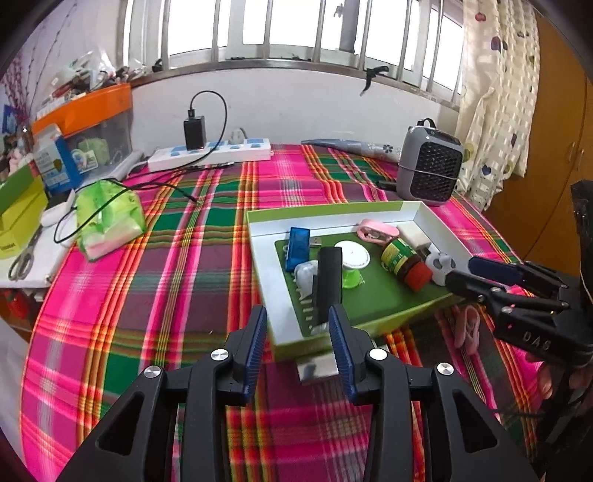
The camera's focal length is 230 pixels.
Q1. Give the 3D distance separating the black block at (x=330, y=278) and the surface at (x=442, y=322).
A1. 13.4 cm

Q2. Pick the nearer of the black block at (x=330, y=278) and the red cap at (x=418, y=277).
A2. The black block

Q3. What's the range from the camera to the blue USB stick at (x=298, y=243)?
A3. 22.7 cm

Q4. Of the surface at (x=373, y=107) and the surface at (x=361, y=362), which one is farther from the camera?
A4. The surface at (x=373, y=107)

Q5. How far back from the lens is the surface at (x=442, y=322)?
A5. 18.6 cm

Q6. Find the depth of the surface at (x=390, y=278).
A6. 22.3 cm

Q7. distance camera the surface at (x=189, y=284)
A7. 20.0 cm

